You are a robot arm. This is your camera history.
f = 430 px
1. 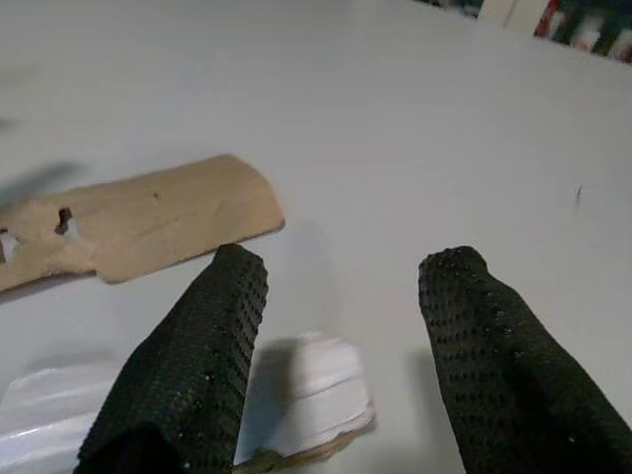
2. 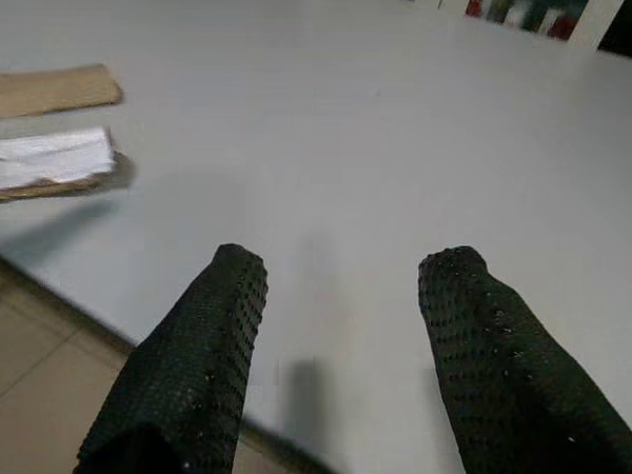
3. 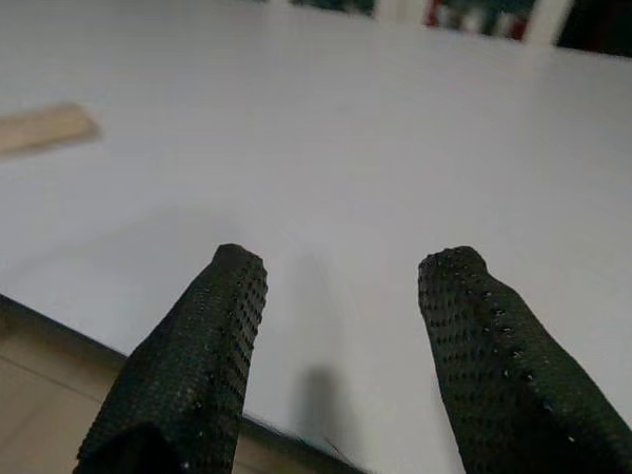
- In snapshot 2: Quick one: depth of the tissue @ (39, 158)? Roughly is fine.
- The tissue @ (39, 158) sits about 20 centimetres away.
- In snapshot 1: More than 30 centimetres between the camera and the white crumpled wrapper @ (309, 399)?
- no
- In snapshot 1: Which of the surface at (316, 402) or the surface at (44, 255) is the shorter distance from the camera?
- The surface at (316, 402) is the nearer one.
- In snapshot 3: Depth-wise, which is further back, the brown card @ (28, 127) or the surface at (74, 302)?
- I'd go with the brown card @ (28, 127).
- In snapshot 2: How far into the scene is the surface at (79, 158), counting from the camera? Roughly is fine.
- 21 centimetres from the camera.
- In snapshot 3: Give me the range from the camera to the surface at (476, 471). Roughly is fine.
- I'd estimate 7 centimetres.
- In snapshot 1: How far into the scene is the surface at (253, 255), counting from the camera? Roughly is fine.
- The depth is 10 centimetres.
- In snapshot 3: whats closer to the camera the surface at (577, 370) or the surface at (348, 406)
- The surface at (577, 370).
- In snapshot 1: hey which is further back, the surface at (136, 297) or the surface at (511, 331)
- I think the surface at (136, 297).
